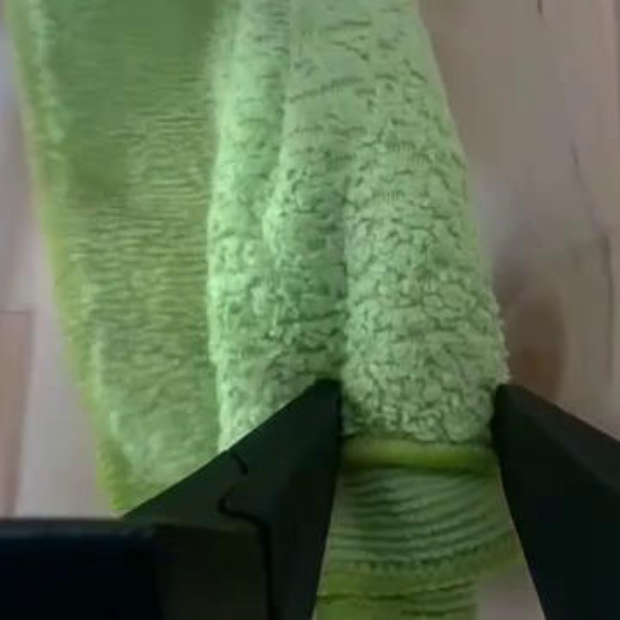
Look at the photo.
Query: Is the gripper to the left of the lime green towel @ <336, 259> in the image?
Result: no
